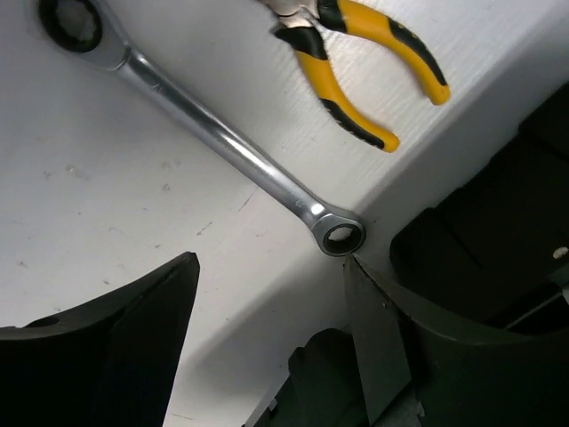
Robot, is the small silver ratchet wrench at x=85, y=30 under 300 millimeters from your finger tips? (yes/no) yes
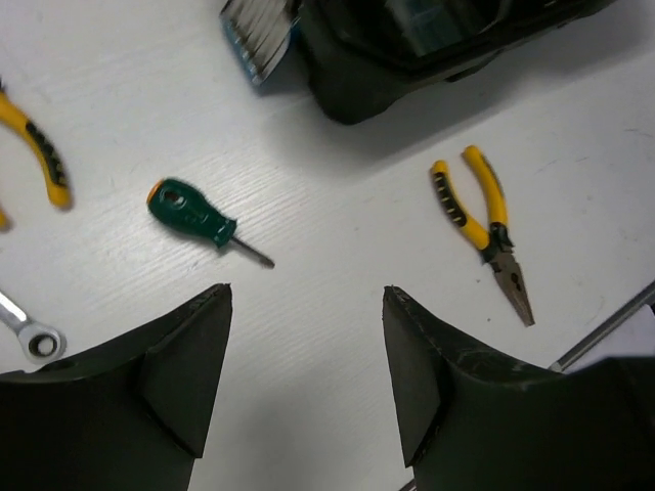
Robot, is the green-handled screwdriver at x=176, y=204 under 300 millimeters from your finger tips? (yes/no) yes
